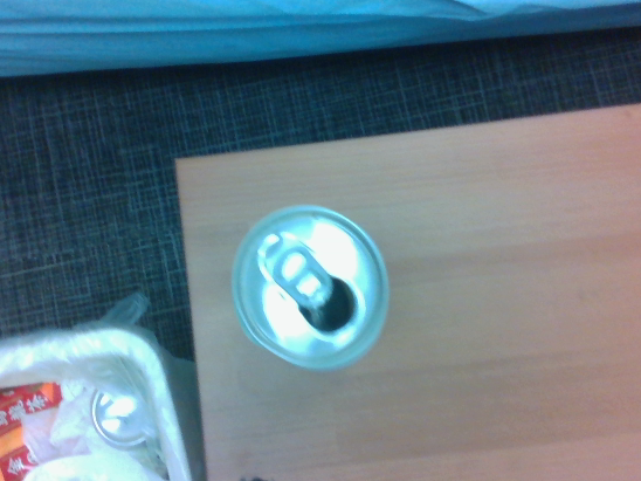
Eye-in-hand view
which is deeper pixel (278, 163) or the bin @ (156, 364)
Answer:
the bin @ (156, 364)
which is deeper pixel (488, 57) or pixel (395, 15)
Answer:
pixel (488, 57)
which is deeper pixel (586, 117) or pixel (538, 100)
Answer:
pixel (538, 100)
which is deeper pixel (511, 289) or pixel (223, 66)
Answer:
pixel (223, 66)
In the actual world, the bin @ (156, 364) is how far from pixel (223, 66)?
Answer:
approximately 531 mm
